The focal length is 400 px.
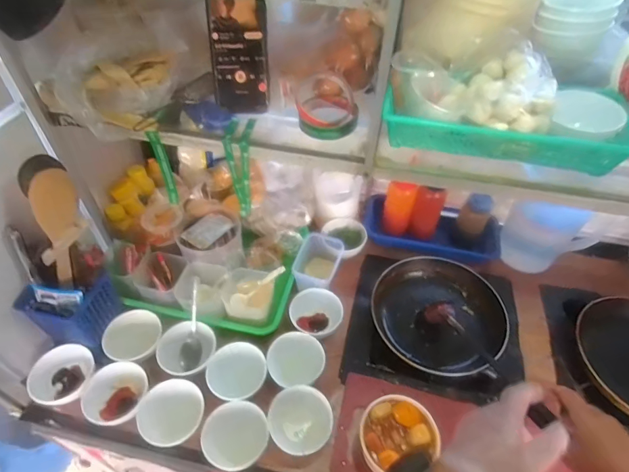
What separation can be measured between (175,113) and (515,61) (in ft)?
1.87

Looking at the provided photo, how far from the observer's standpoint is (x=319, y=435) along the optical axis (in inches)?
22.92

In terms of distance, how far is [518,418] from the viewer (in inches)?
16.29

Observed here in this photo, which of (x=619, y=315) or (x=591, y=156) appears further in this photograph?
(x=619, y=315)

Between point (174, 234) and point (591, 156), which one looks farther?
point (174, 234)

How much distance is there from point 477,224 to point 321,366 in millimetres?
444

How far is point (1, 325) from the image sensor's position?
1.900 ft

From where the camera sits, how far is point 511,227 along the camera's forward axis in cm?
80.3

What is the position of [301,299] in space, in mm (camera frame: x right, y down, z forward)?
(-23, 118, 736)

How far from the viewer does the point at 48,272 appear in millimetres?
609

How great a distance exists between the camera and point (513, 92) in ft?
1.46

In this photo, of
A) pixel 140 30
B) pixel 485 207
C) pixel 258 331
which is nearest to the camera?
pixel 140 30

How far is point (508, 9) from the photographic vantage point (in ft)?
1.57

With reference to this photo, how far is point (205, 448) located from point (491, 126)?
1.858 feet

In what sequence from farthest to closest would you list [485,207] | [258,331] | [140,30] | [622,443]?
1. [485,207]
2. [258,331]
3. [140,30]
4. [622,443]

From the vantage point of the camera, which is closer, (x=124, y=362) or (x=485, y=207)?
(x=124, y=362)

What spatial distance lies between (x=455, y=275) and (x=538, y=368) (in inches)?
8.43

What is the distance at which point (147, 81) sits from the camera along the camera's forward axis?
1.734ft

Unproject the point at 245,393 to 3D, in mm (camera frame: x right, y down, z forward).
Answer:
(-111, 255, 642)

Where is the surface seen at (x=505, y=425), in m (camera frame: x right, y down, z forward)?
(0.196, 0.194, 0.406)

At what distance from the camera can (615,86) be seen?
0.51 metres

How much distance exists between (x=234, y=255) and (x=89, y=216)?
269 millimetres

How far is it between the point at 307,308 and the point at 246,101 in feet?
1.25
